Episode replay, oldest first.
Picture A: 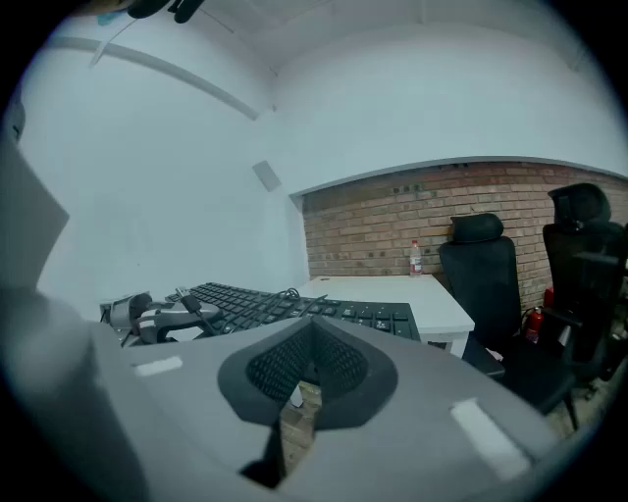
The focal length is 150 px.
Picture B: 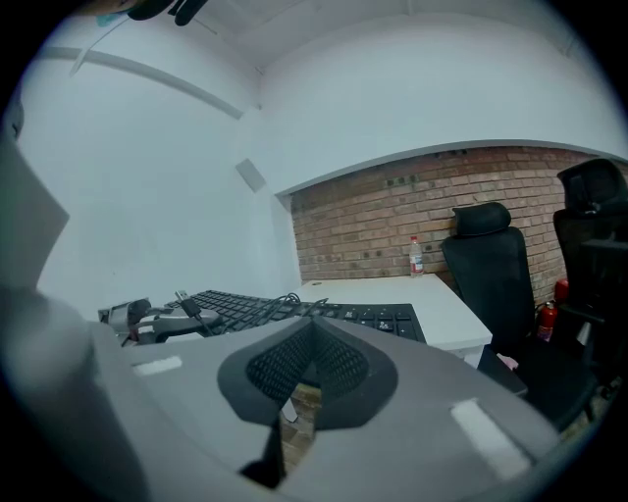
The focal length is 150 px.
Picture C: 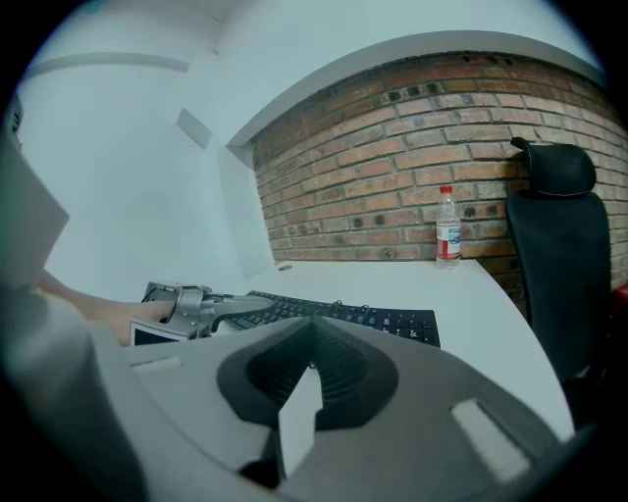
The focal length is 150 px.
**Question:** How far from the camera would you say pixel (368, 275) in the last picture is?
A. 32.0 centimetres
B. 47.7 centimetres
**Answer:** B.

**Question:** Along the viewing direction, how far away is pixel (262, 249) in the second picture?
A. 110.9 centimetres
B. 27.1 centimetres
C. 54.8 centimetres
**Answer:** A.

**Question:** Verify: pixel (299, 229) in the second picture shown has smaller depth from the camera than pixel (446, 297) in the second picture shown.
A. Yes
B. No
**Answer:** B.

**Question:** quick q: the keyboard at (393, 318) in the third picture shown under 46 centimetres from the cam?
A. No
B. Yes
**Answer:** B.

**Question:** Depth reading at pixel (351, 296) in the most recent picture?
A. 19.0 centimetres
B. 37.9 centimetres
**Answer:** B.

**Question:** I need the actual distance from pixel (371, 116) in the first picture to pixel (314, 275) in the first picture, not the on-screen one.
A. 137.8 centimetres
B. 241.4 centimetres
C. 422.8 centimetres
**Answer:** A.

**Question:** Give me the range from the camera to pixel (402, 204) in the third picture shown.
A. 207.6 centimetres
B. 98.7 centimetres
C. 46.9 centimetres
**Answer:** C.

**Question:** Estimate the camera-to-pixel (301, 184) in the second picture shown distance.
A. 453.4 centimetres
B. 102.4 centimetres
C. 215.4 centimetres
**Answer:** B.

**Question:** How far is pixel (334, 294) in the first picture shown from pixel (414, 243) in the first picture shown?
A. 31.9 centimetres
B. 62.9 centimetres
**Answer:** B.

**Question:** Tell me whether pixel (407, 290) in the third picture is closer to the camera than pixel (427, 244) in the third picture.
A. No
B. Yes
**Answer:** B.

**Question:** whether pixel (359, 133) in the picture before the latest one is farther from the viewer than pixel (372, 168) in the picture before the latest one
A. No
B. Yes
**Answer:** A.

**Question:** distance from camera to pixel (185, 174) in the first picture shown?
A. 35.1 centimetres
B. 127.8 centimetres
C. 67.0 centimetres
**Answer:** C.

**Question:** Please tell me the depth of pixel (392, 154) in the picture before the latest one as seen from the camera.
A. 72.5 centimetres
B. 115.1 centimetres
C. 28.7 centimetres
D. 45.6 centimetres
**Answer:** A.

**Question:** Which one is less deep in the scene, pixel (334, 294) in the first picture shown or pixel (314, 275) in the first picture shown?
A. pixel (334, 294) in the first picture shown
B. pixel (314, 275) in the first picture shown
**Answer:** A.

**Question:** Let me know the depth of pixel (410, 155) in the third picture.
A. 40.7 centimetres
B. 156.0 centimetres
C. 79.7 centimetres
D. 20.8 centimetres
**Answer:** A.

